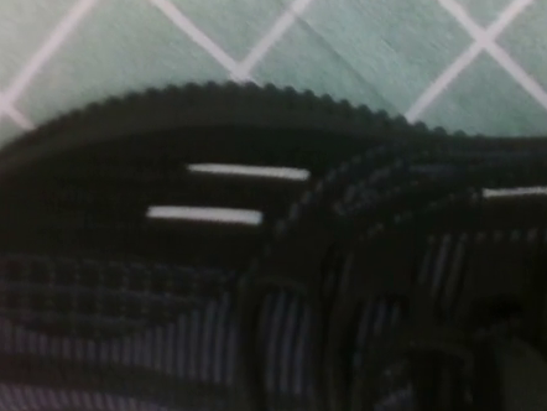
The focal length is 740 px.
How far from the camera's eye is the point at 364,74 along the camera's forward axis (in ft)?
0.62

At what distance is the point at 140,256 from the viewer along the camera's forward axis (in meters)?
0.15

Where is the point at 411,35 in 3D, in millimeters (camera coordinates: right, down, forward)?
(34, -42, 186)

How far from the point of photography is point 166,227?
157 mm

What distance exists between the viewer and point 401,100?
0.625ft

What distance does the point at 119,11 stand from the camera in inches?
7.61

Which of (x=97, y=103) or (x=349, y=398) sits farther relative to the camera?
(x=97, y=103)

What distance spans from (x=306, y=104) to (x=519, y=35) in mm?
55

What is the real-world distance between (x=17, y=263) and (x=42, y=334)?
16 mm

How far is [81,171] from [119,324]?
3.9 cm

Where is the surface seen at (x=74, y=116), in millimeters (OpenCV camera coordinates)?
(-49, -22, 190)

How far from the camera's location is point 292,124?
16.9 cm

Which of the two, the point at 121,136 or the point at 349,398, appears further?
the point at 121,136

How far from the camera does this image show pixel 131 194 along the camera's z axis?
0.17m

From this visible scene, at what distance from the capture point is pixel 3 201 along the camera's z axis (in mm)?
174

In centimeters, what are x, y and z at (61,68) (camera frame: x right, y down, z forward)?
(-5.5, -3.5, 19.9)

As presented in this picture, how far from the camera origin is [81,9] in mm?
194

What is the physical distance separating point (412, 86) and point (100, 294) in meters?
0.09

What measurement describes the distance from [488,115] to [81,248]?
0.10 metres

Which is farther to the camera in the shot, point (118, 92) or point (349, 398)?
point (118, 92)
